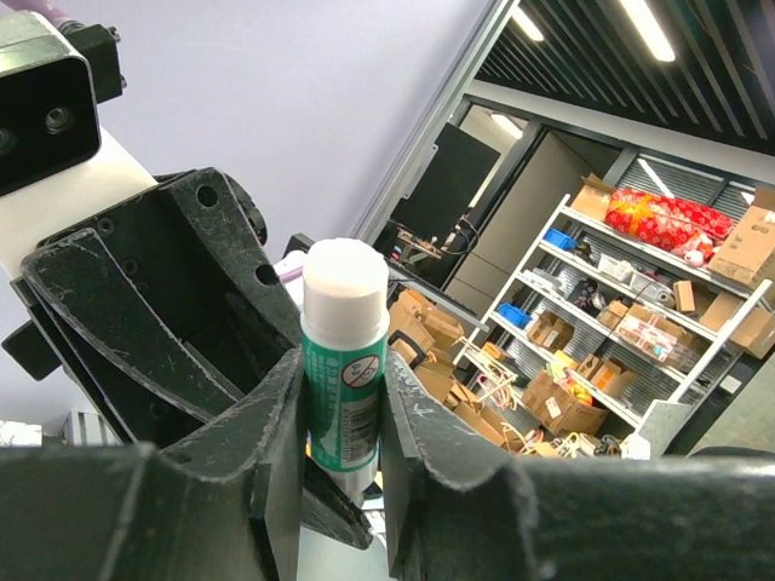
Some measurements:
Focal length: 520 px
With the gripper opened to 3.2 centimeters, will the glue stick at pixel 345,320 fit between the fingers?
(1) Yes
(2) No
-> 1
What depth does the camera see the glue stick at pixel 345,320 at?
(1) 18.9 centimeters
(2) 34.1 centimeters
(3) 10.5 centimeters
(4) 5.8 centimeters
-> 3
